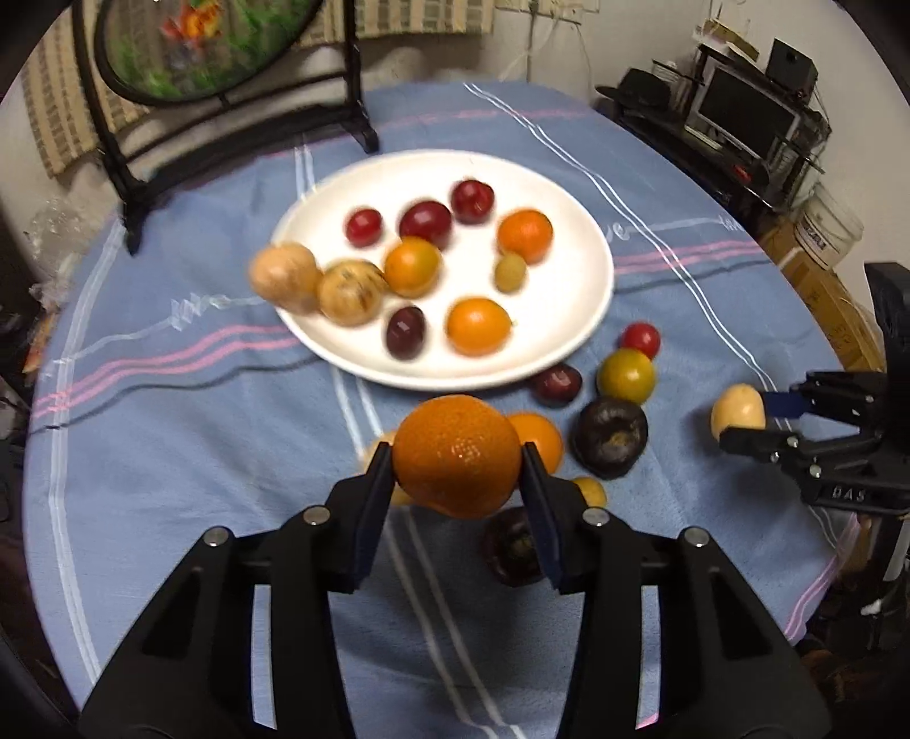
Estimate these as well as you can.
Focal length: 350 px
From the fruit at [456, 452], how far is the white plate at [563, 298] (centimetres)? Approx. 17.8 centimetres
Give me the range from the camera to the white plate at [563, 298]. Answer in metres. Approx. 0.243 metres
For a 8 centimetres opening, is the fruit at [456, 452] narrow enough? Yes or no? Yes
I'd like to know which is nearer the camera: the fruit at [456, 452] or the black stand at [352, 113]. The fruit
